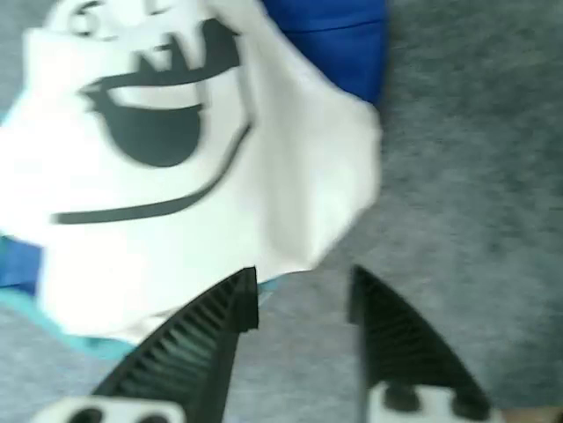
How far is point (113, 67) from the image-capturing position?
14.3cm

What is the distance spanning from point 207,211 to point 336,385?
18.1cm

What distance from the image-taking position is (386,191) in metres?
0.24

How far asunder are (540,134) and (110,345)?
10.70 inches

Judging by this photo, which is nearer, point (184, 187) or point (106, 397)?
point (106, 397)

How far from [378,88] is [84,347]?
0.22m

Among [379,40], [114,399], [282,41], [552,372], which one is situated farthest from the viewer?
[552,372]

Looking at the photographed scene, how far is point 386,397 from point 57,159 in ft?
0.44

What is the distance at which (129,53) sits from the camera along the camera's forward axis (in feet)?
0.47

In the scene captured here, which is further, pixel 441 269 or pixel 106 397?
pixel 441 269

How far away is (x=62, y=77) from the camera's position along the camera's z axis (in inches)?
6.63

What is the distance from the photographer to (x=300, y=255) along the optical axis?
0.17 metres

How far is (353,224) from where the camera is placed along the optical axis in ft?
0.81

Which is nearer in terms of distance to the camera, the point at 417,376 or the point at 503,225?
the point at 417,376

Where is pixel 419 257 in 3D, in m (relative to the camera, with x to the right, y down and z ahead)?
(0.085, 0.027, 0.243)

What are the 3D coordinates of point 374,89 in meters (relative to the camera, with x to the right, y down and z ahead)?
(0.051, -0.067, 0.217)

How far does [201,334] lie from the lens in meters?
0.10

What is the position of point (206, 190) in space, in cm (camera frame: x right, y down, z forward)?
(-2.8, -0.8, 14.8)

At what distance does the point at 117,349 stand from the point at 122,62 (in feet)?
0.55

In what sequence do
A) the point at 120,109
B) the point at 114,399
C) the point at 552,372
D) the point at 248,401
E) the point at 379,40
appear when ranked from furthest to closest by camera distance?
the point at 248,401 → the point at 552,372 → the point at 379,40 → the point at 120,109 → the point at 114,399

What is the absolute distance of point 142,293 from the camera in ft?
0.47

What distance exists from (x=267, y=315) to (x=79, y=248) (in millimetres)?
153

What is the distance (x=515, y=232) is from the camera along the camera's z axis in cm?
23.1
